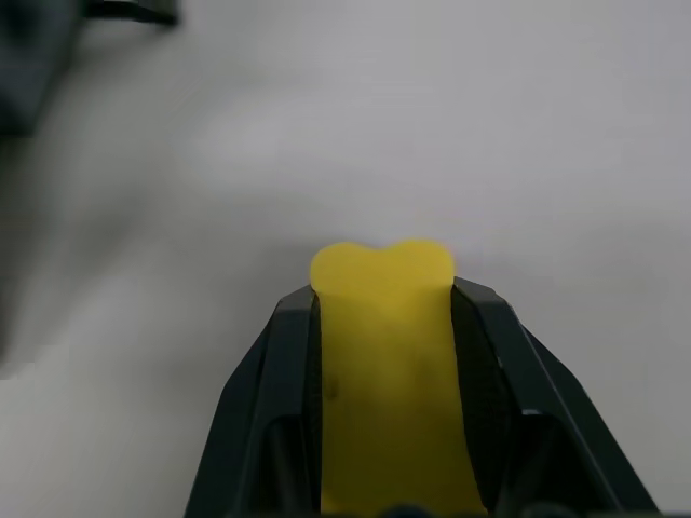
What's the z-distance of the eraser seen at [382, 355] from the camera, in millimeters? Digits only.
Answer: 86
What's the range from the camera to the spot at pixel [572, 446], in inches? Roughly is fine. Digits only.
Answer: 2
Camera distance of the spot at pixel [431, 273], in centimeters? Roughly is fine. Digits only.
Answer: 9
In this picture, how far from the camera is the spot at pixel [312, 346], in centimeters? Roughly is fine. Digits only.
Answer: 7
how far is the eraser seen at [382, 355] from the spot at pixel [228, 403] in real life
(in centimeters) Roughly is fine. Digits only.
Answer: 3
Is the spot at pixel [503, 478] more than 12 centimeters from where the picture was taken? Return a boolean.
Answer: false
